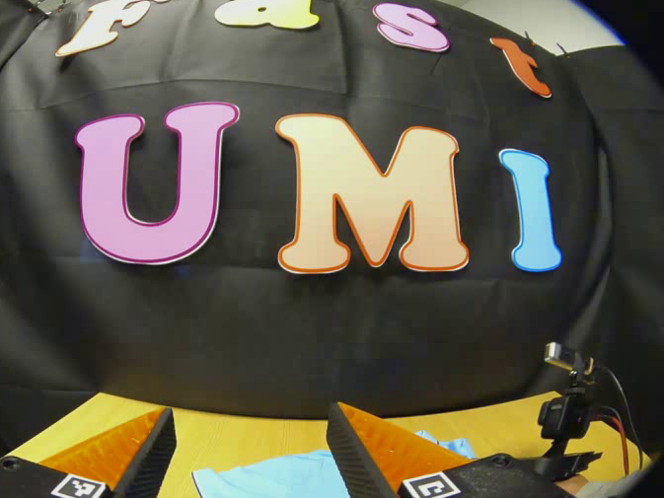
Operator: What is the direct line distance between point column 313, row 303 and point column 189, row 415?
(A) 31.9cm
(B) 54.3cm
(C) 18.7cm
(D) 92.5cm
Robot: A
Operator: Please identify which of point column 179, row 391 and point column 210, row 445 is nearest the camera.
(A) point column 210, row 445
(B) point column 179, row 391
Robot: A
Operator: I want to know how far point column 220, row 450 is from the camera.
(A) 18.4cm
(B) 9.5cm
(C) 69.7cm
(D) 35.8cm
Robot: D
